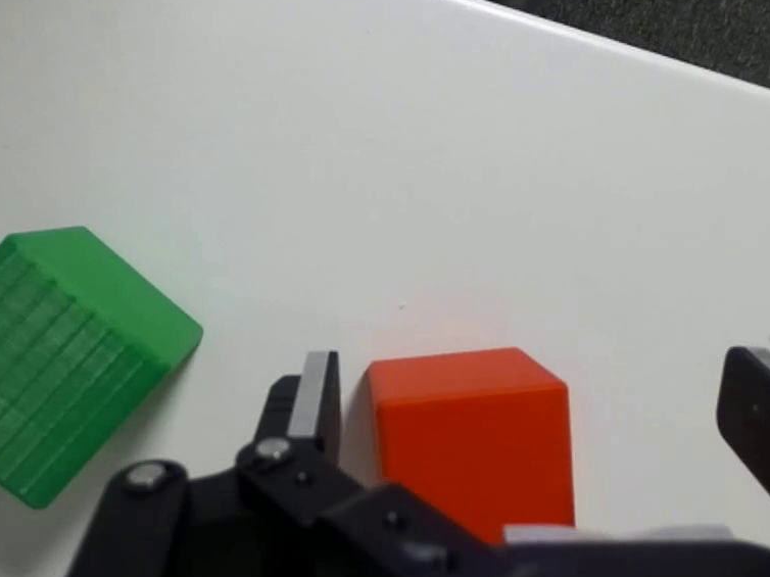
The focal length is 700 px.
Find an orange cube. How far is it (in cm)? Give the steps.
Location: (475, 443)
Endpoints: (373, 457), (570, 438)
Apparent size = √((570 - 373)² + (457 - 438)²) = 198 px
Physical size ≈ 5.0 cm
Distance from the camera = focal length × physical size / apparent size = 700 × 5.0 / 198 = 17.7 cm
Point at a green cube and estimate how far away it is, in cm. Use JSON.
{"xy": [36, 362], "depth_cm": 16.4}
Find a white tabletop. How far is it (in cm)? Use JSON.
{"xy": [562, 206], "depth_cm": 22.2}
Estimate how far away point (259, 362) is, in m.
0.220
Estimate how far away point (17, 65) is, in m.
0.205
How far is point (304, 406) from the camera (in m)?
0.131
